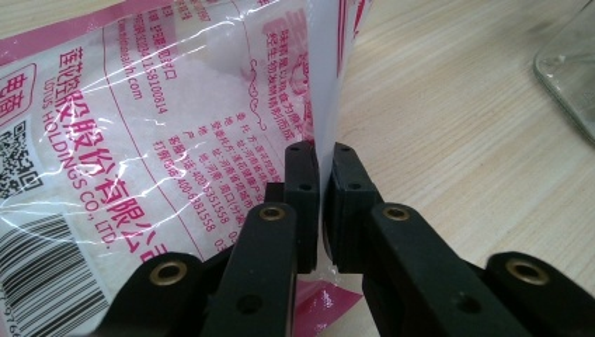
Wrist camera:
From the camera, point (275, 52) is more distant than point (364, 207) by 2.8 inches.
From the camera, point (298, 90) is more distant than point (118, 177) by 1.2 inches.
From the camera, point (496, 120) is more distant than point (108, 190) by 1.5 inches.
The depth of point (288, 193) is 3.1 inches.
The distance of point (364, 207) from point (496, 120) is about 4.6 inches.
